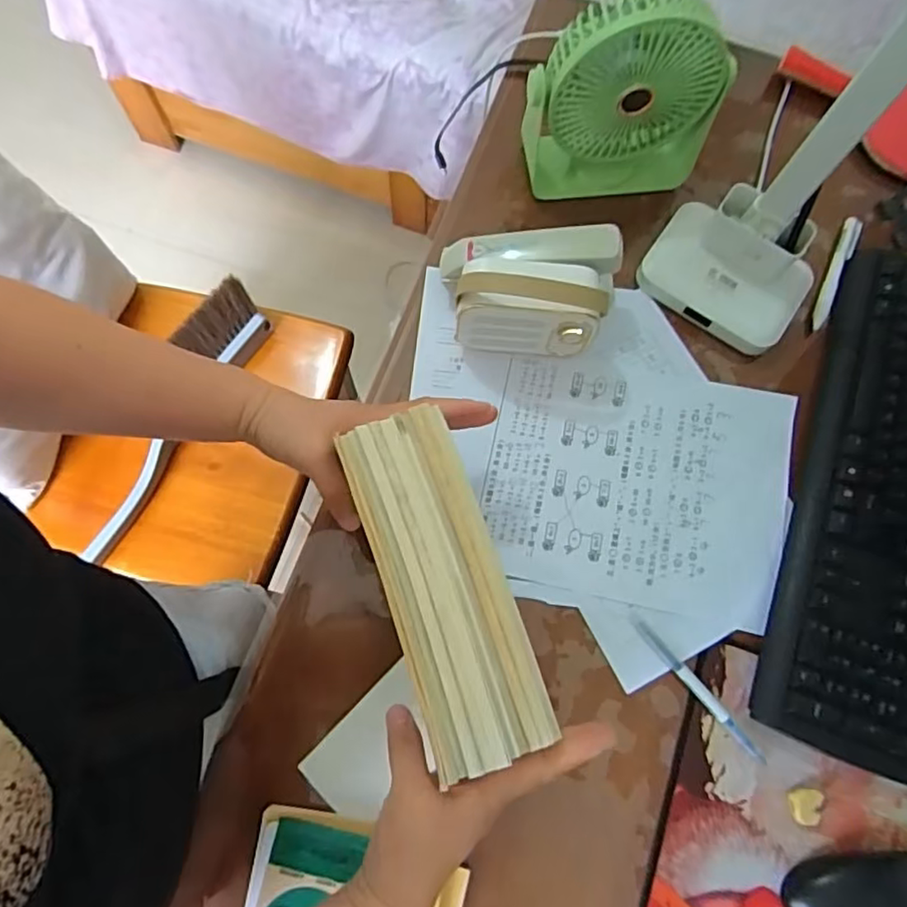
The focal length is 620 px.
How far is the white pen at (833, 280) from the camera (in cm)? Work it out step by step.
Edges: (856, 217), (814, 332)
Real size parallel to the image plane: about 11.7 cm
Size in pixels = sqrt((856 - 814)^2 + (332 - 217)^2) = 122 px
Distance = focal length * real size / size in pixels = 620 * 11.7 / 122 = 59.5 cm
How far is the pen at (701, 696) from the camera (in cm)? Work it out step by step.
Edges: (634, 618), (763, 762)
Real size parallel to the image plane: about 15.0 cm
Size in pixels = sqrt((763 - 634)^2 + (762 - 618)^2) = 193 px
Distance = focal length * real size / size in pixels = 620 * 15.0 / 193 = 48.2 cm
